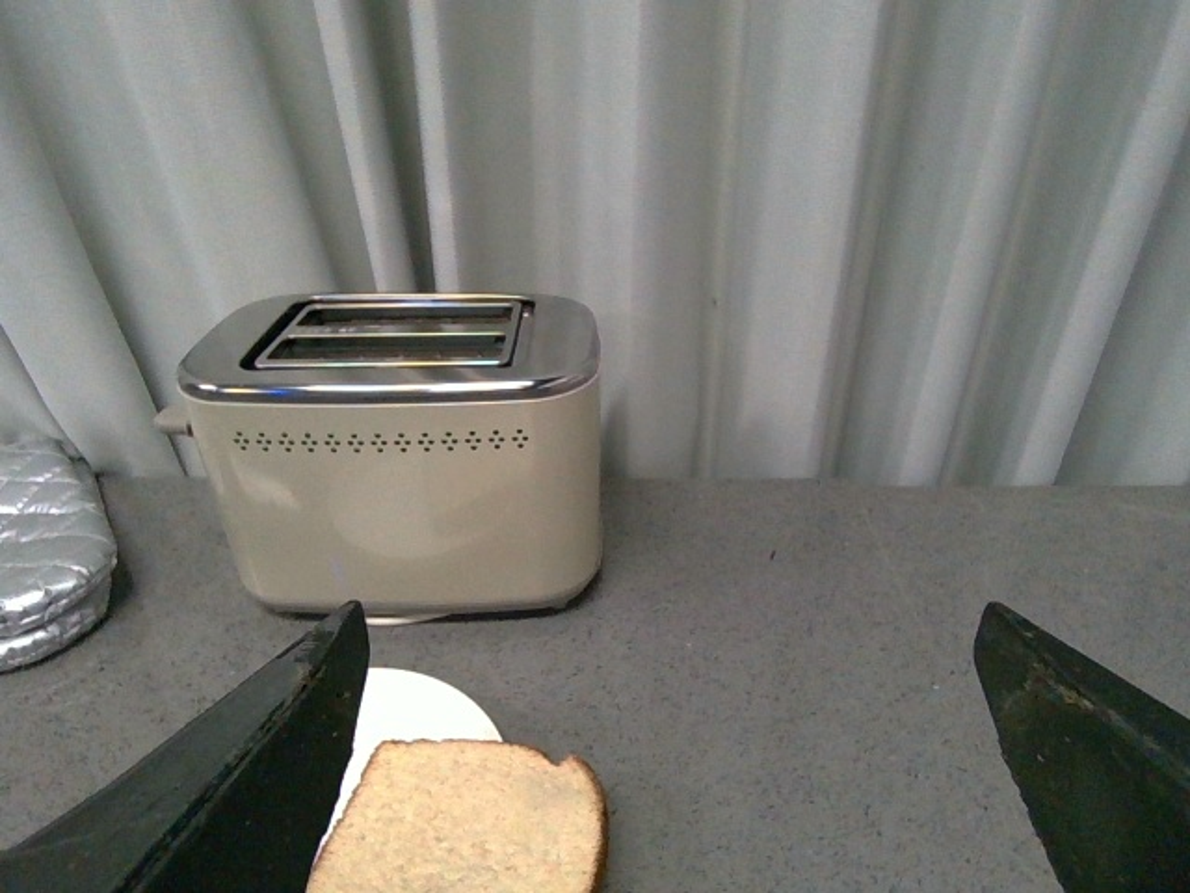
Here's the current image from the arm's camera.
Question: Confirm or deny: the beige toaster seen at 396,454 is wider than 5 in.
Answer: yep

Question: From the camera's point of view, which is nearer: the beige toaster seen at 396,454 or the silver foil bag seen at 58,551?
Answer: the beige toaster

